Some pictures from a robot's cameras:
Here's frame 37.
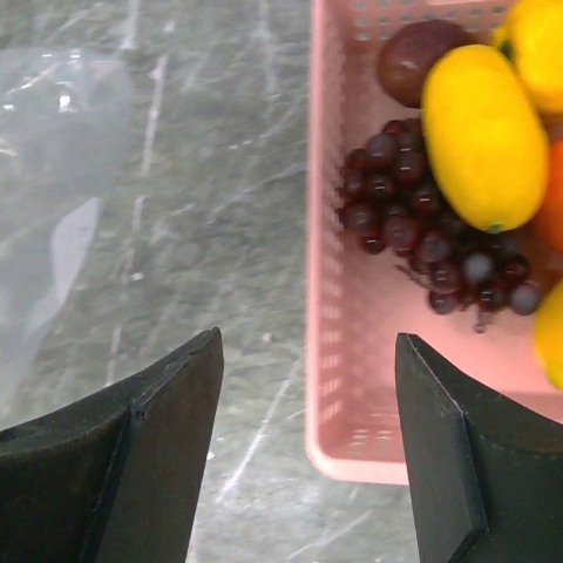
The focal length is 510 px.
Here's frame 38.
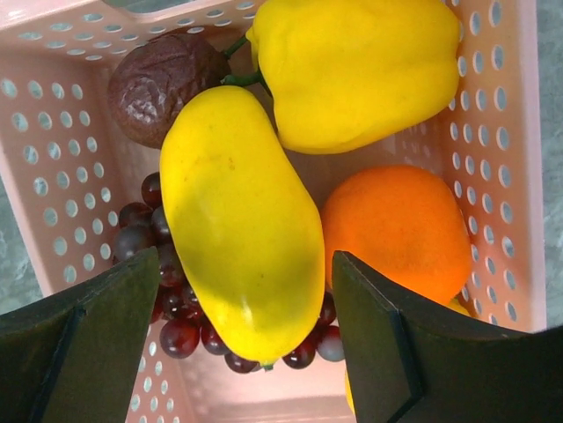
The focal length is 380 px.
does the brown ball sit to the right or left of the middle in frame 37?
right
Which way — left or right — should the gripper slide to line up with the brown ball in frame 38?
left
